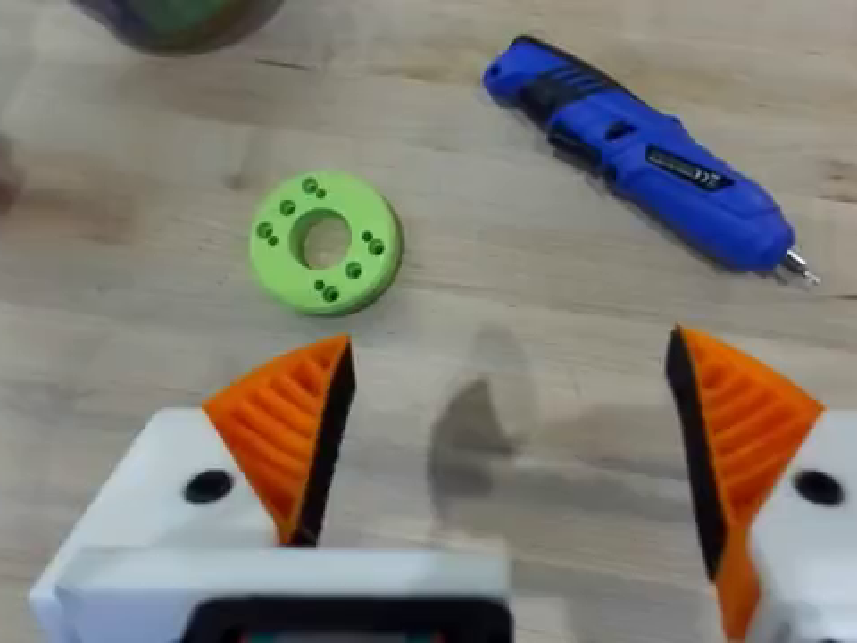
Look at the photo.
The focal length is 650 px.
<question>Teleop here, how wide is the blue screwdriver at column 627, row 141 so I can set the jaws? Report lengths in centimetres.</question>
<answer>5.0 cm.</answer>
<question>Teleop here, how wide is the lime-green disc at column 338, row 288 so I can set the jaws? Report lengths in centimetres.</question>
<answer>9.0 cm.</answer>
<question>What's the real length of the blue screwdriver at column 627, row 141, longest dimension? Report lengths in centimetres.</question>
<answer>22.3 cm.</answer>
